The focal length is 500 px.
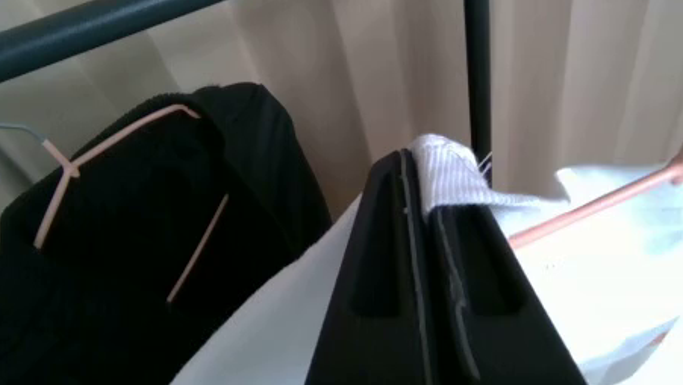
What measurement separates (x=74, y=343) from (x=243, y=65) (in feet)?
1.42

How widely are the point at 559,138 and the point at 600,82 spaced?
11.9cm

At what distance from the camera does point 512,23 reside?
69.4 cm

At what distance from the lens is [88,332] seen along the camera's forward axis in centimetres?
30.9

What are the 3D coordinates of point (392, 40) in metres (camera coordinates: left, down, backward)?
(-0.074, -0.214, -0.686)

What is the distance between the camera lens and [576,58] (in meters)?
0.76

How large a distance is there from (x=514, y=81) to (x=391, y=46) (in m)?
0.21

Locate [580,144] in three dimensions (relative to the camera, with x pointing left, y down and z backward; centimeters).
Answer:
(-45.2, -9.0, -89.4)

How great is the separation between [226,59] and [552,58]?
491 millimetres

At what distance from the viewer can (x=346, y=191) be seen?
0.85 metres

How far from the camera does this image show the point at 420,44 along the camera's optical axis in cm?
69.9

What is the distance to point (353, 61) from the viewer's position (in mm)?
702

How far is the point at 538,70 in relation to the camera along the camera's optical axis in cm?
75.8

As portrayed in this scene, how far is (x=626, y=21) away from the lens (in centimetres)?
72.8

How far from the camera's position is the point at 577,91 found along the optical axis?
2.649 feet

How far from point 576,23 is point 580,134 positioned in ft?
0.78

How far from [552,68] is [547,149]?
0.572 feet

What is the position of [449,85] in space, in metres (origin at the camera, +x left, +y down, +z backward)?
(-0.169, -0.167, -0.757)
